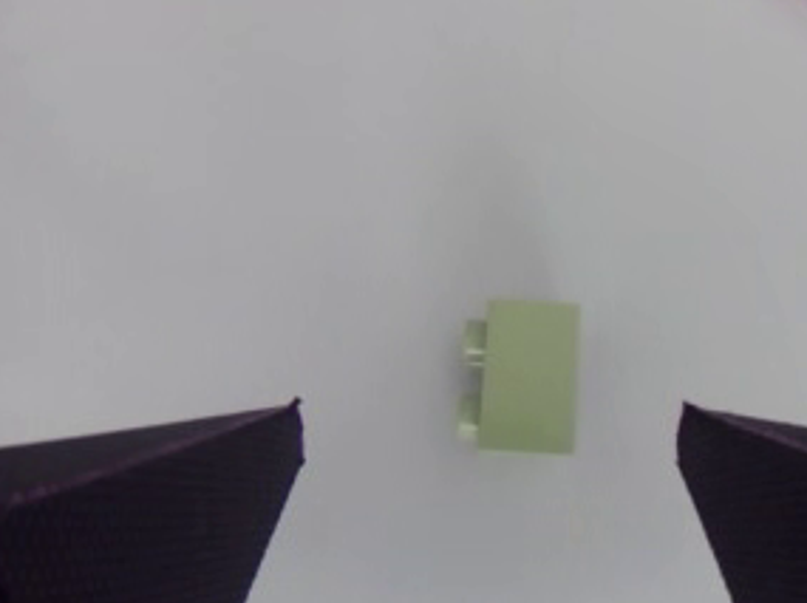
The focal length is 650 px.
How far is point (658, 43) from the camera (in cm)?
19.0
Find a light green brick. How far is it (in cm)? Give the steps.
Pixel: (525, 372)
Endpoints: (514, 450), (522, 300)
Apparent size = sqrt((522 - 514)**2 + (450 - 300)**2) = 150 px
True size ~ 3.0 cm
Depth = focal length * true size / apparent size = 650 * 3.0 / 150 = 13.0 cm
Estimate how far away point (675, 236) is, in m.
0.17
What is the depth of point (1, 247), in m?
0.16
